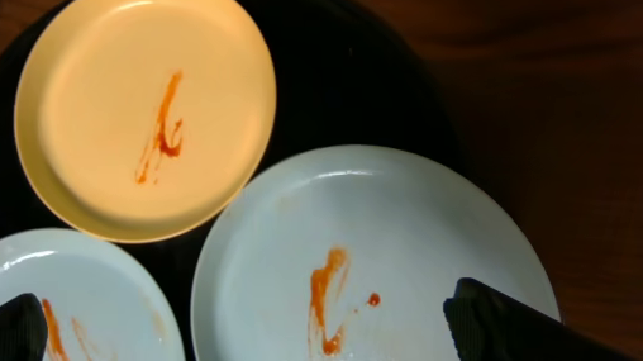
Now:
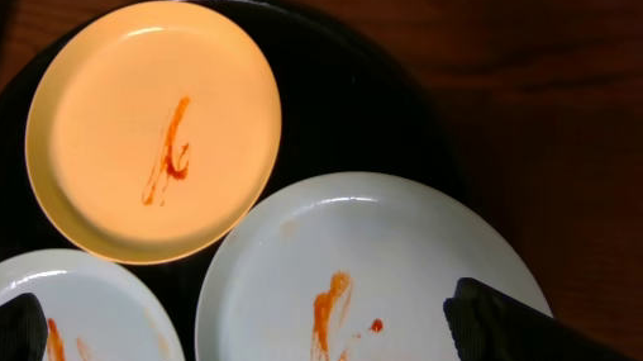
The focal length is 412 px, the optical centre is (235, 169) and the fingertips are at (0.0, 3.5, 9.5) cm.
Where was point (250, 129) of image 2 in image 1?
[245, 104]
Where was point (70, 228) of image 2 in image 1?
[62, 208]
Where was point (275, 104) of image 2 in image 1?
[269, 77]
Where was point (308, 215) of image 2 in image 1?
[304, 191]
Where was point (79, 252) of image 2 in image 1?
[71, 232]
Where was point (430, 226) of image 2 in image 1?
[430, 200]
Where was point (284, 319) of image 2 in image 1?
[280, 295]
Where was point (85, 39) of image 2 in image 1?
[73, 13]
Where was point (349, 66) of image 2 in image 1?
[346, 37]
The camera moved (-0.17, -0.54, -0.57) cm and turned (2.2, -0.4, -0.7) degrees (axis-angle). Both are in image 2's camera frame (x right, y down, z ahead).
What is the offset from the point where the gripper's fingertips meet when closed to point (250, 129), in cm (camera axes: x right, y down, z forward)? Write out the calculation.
In image 1: (245, 104)
Lens distortion: small
Without the rotation = (245, 104) rotated by (-2.2, 0.4, 0.7) degrees = (249, 120)
Parallax in y = 120 − 129 = -9 px, too small to triangulate
Estimated depth ≈ 28.0 cm
Right of the camera = (x − centre x) × depth / focal length = (250 − 235) × 28.0 / 412 = 1.0 cm
Down from the camera = (y − centre y) × depth / focal length = (129 − 169) × 28.0 / 412 = -2.7 cm
Offset = (right, down, depth) − fingertips = (1.0, -2.7, 28.0) − (0.0, 3.5, 9.5) = (1.0, -6.2, 18.5) cm
Between the fingers? no
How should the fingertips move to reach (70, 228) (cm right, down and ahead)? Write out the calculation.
In image 1: (62, 208)
Lens distortion: small
Without the rotation = (62, 208) rotated by (-2.2, 0.4, 0.7) degrees = (64, 222)
Parallax in x = 64 − 70 = -6 px, too small to triangulate
Estimated depth ≈ 28.2 cm
Right of the camera = (x − centre x) × depth / focal length = (70 − 235) × 28.2 / 412 = -11.3 cm
Down from the camera = (y − centre y) × depth / focal length = (228 − 169) × 28.2 / 412 = 4.0 cm
Offset = (right, down, depth) − fingertips = (-11.3, 4.0, 28.2) − (0.0, 3.5, 9.5) = (-11.3, 0.5, 18.7) cm
Between the fingers? no
